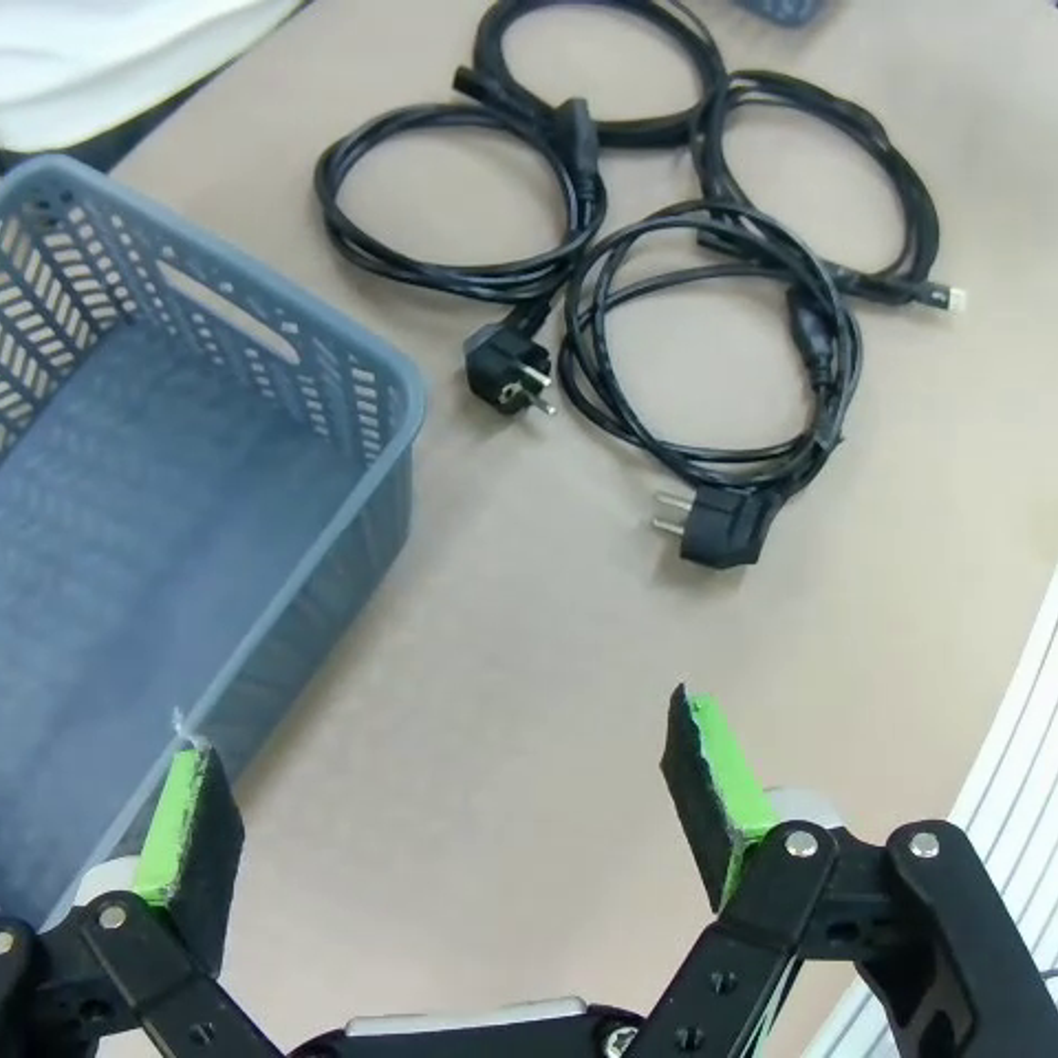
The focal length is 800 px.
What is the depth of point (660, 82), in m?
0.449
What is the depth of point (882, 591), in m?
0.361
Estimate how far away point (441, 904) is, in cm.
32.6
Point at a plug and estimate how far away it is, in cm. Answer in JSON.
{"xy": [510, 369], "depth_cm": 36.0}
